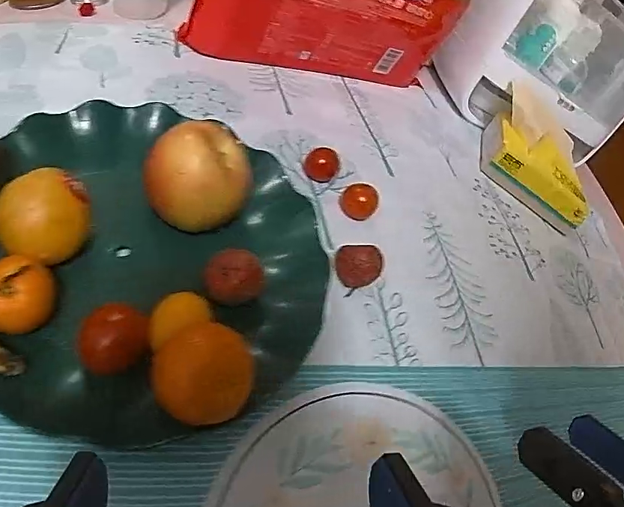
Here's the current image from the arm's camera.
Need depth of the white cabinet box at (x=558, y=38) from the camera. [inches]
It's about 20.6 inches away.

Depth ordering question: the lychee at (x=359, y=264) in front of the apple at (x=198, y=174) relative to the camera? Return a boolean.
false

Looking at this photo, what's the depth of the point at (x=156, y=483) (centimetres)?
The depth is 18.9 centimetres.

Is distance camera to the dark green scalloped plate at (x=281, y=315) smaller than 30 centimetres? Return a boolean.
true

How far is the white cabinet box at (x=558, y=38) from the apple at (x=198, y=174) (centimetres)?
approx 56.2 centimetres

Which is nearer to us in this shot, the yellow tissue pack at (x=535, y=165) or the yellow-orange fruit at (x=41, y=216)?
The yellow-orange fruit, I think.

